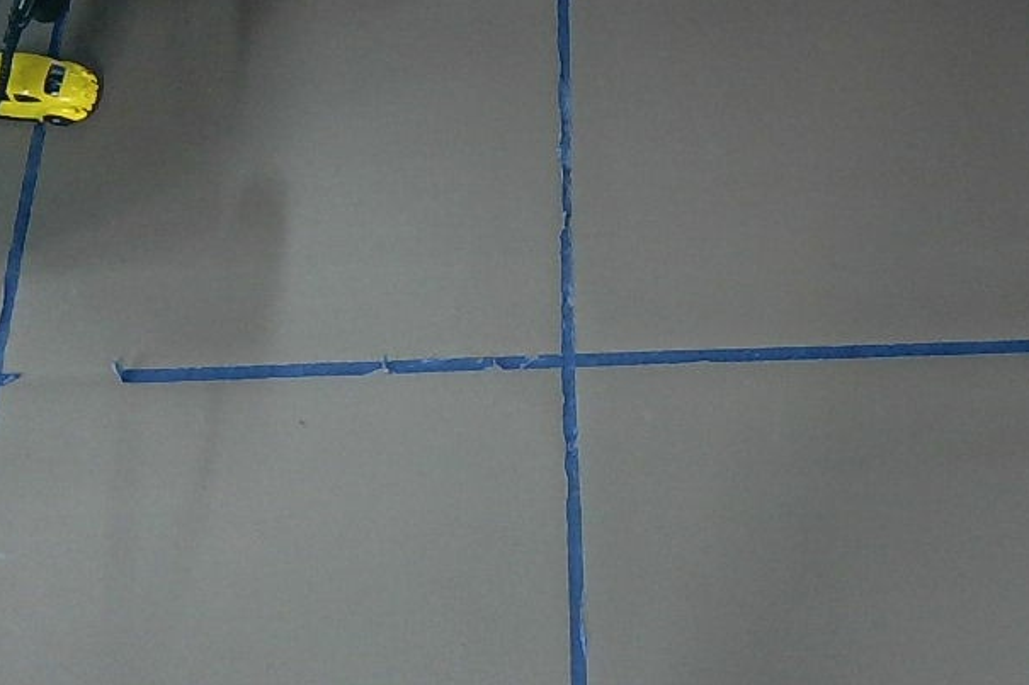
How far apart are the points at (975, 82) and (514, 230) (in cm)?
38.6
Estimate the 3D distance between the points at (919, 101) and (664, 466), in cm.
35.7
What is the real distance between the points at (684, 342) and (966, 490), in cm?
22.0
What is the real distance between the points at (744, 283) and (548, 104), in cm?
20.9
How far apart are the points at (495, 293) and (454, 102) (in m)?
0.163
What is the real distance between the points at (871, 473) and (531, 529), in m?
0.235
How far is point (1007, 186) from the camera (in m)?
0.908
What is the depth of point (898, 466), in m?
0.812
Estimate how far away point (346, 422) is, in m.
0.808
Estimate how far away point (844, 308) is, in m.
0.860
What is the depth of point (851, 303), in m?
0.863
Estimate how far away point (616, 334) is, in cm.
84.1
